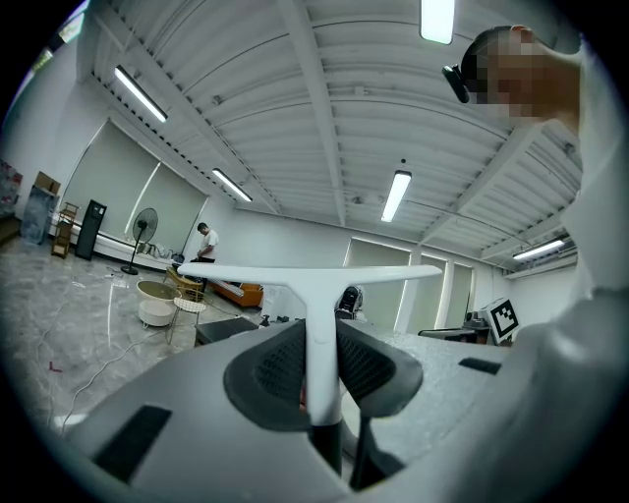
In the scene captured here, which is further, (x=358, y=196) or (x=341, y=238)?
(x=341, y=238)

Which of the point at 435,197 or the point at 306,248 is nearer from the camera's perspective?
the point at 435,197

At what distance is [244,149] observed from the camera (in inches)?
80.91

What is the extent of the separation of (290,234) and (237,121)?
9.233ft

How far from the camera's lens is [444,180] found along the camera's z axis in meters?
1.447

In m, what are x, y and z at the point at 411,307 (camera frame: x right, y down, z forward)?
(2.081, 1.306, 2.825)

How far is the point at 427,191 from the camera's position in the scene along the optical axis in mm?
1767

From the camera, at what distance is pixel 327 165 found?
6.608ft

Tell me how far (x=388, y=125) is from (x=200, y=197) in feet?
15.651

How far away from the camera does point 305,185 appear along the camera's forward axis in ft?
8.762

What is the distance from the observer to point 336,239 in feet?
12.007

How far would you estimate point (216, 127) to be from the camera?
160.4cm

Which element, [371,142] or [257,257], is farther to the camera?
[257,257]

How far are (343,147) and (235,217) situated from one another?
4224 millimetres

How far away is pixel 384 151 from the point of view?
146.9 centimetres

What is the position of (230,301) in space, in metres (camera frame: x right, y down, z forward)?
(-2.151, 1.303, 3.281)

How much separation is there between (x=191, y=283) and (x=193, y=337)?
3.685 feet
